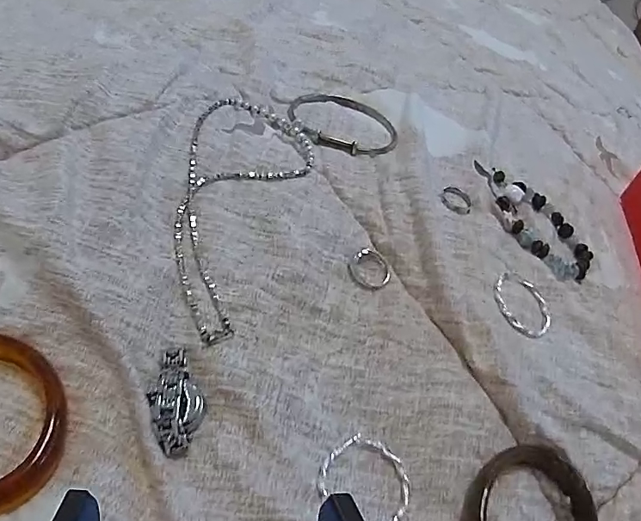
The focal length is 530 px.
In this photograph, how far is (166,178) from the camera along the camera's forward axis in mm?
253

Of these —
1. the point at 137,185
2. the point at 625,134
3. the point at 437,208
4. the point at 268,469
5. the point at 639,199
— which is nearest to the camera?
the point at 268,469

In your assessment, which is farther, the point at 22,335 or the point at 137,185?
the point at 137,185

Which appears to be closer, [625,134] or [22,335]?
[22,335]

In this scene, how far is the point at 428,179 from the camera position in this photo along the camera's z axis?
315 millimetres

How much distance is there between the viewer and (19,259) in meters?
0.201

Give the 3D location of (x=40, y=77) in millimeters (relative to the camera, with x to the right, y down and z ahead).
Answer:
(-159, -118, 274)

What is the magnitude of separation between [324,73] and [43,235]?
23.8 cm

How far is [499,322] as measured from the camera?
25.7 centimetres

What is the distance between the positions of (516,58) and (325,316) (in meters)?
0.500

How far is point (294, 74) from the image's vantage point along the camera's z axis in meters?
0.358

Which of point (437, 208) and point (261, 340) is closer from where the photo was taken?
point (261, 340)

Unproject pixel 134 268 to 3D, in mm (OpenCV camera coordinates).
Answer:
(-79, 2, 218)

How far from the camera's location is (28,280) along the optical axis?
7.77 inches

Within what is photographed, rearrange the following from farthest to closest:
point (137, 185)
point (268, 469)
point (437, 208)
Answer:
point (437, 208) > point (137, 185) > point (268, 469)

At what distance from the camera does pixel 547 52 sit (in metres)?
0.677

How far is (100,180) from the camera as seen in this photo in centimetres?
23.9

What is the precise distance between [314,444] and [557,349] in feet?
0.488

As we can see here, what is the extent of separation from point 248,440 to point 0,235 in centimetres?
14.1

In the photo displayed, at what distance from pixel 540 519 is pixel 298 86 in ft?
0.960

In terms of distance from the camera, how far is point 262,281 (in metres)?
0.235

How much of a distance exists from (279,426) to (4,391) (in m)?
0.107

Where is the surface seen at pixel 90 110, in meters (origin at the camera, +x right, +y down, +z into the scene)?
(-0.121, -0.088, 0.267)
